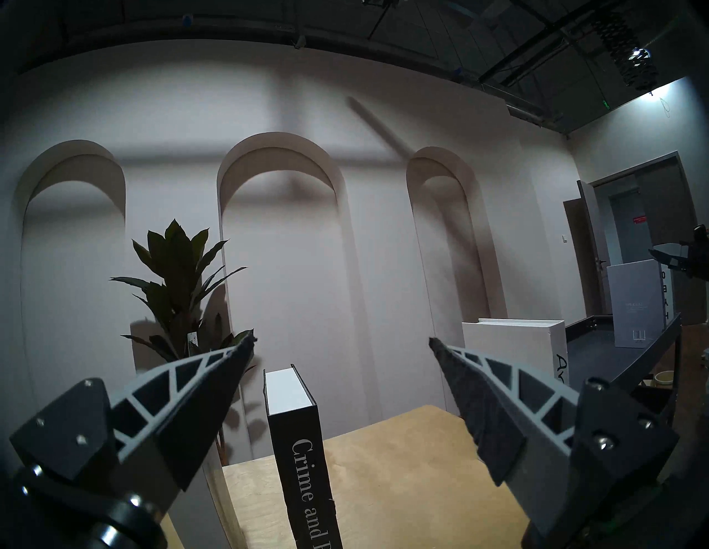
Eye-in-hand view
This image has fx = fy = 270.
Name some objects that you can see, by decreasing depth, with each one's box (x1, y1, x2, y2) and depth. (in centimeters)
grey door: [564, 198, 602, 316]; 320.0 cm
grey door: [577, 180, 612, 314]; 294.0 cm
green potted plant: [111, 220, 250, 466]; 109.1 cm
white book: [462, 318, 570, 385]; 33.4 cm
black book: [264, 364, 342, 549]; 20.4 cm

